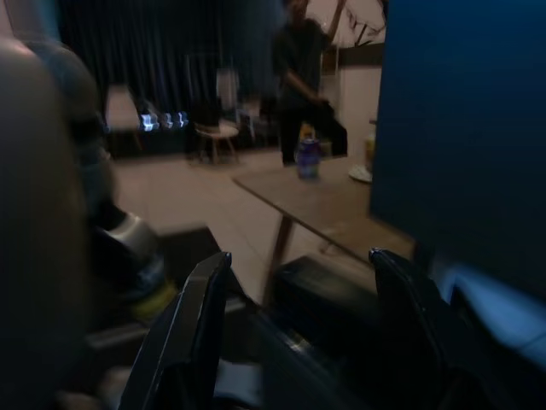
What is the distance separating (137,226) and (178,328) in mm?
320

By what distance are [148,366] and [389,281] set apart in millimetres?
63

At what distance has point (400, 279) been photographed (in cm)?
8.8

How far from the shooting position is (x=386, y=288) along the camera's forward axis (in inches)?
3.74

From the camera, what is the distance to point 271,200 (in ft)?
3.45

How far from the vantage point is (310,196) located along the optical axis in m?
1.06

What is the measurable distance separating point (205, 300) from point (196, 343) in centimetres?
1.2

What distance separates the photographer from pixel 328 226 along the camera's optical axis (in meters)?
0.85

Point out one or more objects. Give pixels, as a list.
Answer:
- person (303,77)

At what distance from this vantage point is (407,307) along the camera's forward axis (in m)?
0.08

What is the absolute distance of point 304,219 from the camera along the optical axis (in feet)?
2.94

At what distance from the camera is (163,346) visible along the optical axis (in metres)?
0.07

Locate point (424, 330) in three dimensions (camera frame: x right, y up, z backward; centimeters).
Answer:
(3.3, -2.8, -7.5)

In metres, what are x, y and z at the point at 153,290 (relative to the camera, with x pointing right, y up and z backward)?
(-0.134, -0.100, -0.384)
